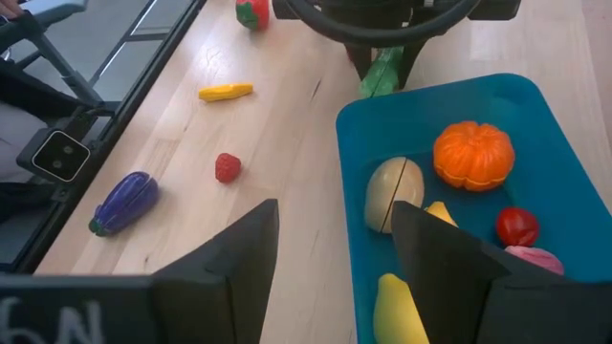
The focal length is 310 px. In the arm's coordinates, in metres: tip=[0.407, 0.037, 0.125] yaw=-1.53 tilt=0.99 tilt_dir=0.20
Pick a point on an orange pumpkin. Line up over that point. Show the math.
Orange pumpkin: at (473, 152)
Going straight down, the gripper lands at: (365, 306)
Offset right in the image: about 0.086 m
Offset up in the image: about 0.085 m
Image right, in the arm's axes = (cos(yaw), sin(yaw)) = (cos(-1.53), sin(-1.53)) = (0.041, -0.999)
Image up, in the arm's axes = (-sin(yaw), cos(yaw)) = (0.999, 0.041)
Move = offset right * image right + offset up * image up = 0.086 * (0.041, -0.999) + 0.085 * (0.999, 0.041) = (0.088, -0.082) m
New position = tip + move = (0.407, 0.037) + (0.088, -0.082) = (0.495, -0.045) m
Length of the move = sqrt(0.088^2 + (-0.082)^2) = 0.120 m
Lined up already (within 0.02 m)? 0.120 >= 0.02, so no
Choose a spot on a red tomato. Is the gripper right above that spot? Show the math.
Red tomato: at (516, 226)
Going straight down, the gripper lands at: (365, 306)
Offset right in the image: about 0.103 m
Offset up in the image: about 0.038 m
Image right, in the arm's axes = (cos(yaw), sin(yaw)) = (cos(-1.53), sin(-1.53)) = (0.041, -0.999)
Image up, in the arm's axes = (-sin(yaw), cos(yaw)) = (0.999, 0.041)
Move = offset right * image right + offset up * image up = 0.103 * (0.041, -0.999) + 0.038 * (0.999, 0.041) = (0.042, -0.101) m
New position = tip + move = (0.407, 0.037) + (0.042, -0.101) = (0.449, -0.064) m
Length of the move = sqrt(0.042^2 + (-0.101)^2) = 0.109 m
Lined up (within 0.02 m)? 0.109 >= 0.02, so no
